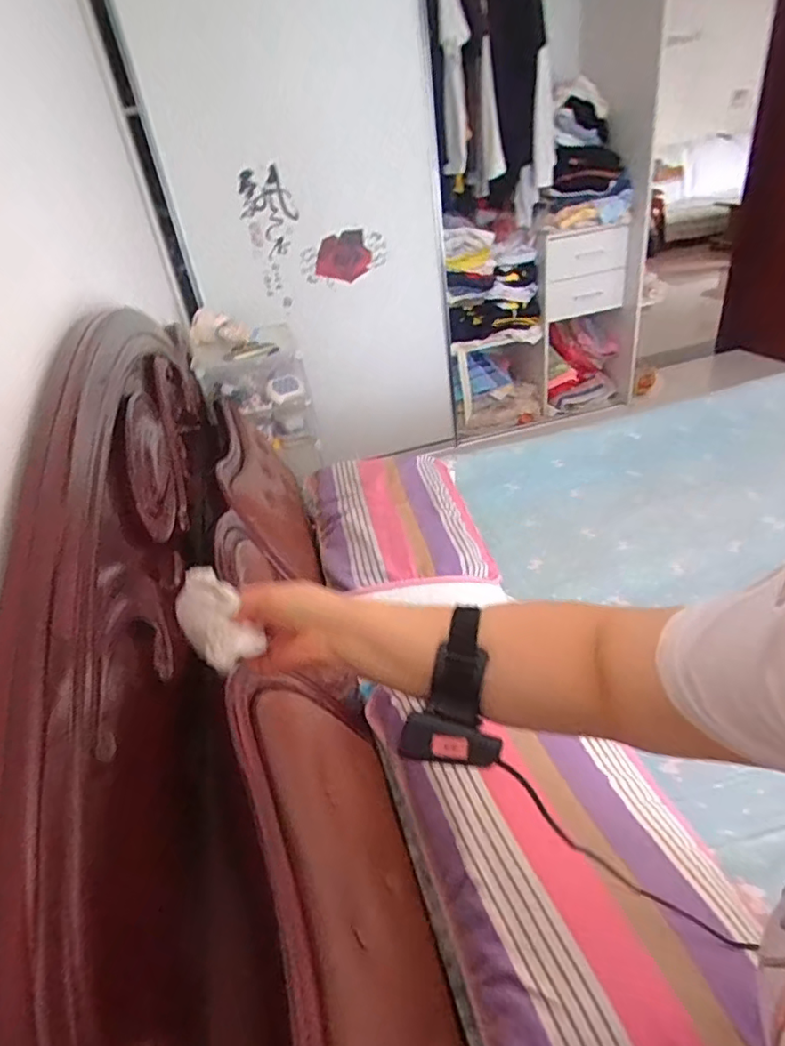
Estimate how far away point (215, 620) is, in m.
0.46
